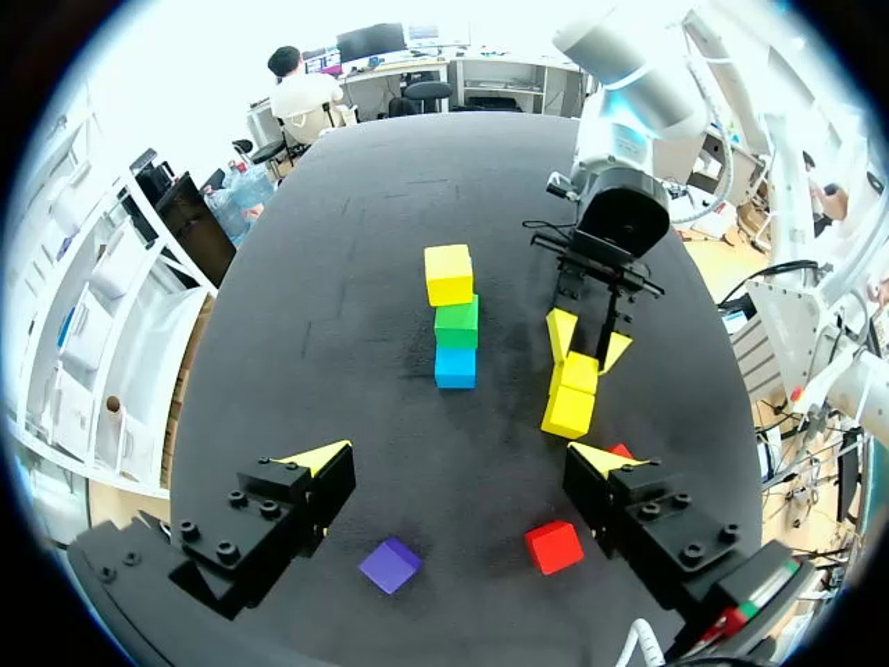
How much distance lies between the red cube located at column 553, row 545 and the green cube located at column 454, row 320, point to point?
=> Roughly 172 mm
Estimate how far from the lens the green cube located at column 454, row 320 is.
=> Roughly 203 mm
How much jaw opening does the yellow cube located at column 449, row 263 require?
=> Roughly 29 mm
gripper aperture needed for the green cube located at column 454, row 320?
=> Roughly 29 mm
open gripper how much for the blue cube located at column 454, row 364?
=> Roughly 30 mm
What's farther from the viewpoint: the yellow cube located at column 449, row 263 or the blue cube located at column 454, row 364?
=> The blue cube
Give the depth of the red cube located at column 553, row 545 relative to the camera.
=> Roughly 153 mm
